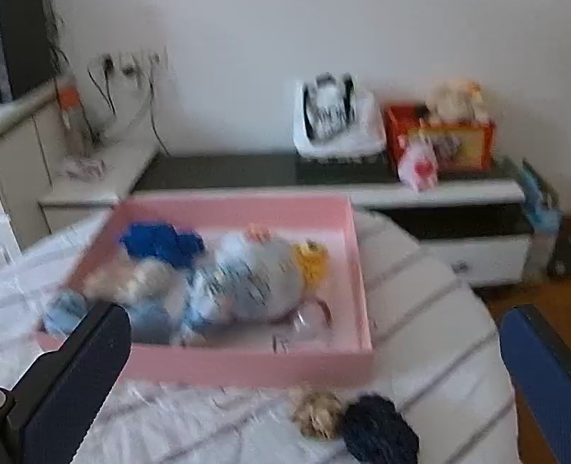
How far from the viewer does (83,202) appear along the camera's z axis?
1127mm

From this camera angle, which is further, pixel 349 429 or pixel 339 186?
pixel 339 186

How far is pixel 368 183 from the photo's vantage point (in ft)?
3.985

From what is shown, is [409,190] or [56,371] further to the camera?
[409,190]

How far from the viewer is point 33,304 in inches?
15.58

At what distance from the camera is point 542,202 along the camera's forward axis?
3.877 ft

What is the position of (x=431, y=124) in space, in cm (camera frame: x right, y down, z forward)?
(41.4, -30.1, 118.0)

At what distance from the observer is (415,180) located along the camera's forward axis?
1156 mm

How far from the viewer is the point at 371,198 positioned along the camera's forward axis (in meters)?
1.153

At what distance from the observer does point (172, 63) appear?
1289 mm

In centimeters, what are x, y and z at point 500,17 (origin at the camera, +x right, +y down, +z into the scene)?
(68.8, -67.4, 116.9)

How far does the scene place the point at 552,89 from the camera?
1288 mm

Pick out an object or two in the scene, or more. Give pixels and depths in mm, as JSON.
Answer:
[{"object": "tan scrunchie", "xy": [317, 412], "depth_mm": 267}, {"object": "navy knit", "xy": [382, 437], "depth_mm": 247}]

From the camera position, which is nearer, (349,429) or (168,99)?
(349,429)

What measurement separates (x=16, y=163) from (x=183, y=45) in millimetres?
622

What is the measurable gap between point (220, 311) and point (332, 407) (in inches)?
4.40

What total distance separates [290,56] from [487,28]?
0.646 m

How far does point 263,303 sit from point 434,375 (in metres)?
0.145
